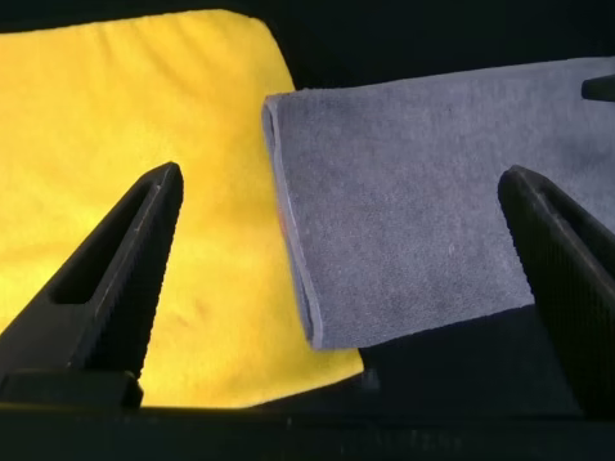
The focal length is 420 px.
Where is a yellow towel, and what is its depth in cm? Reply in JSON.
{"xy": [37, 115], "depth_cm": 25.8}
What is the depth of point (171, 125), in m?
0.273
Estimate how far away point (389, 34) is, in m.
0.318
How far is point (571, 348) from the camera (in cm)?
9.7
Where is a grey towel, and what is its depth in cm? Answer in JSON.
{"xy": [395, 151], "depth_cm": 30.2}
